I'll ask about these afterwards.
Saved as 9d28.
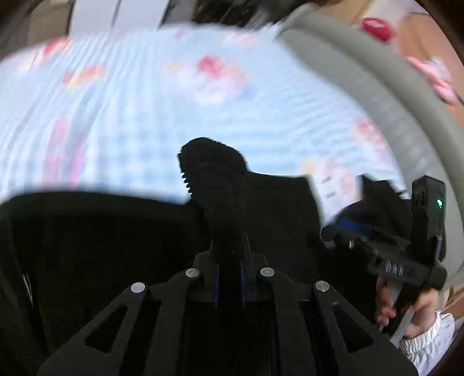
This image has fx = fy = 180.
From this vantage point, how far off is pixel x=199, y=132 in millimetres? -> 274
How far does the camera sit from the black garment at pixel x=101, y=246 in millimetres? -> 143
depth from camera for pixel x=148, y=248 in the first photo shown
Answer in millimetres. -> 154
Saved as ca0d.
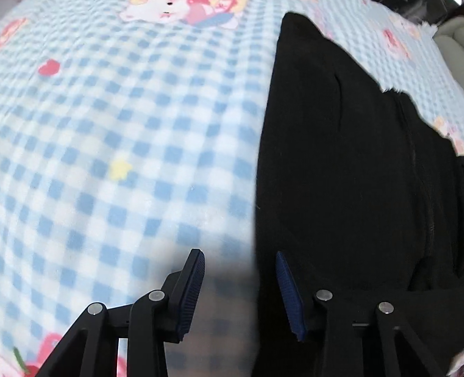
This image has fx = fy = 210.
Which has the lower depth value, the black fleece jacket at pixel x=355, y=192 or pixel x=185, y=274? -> pixel x=185, y=274
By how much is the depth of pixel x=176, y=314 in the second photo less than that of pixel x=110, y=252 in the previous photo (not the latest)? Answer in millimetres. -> 80
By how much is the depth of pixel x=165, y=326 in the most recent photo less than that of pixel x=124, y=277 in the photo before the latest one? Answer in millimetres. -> 79
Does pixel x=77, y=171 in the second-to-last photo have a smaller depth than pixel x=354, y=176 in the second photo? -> no
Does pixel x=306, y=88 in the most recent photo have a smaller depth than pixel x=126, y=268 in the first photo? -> no
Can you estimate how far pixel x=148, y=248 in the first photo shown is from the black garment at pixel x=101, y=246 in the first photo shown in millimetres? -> 53
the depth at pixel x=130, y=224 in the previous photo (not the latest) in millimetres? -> 158
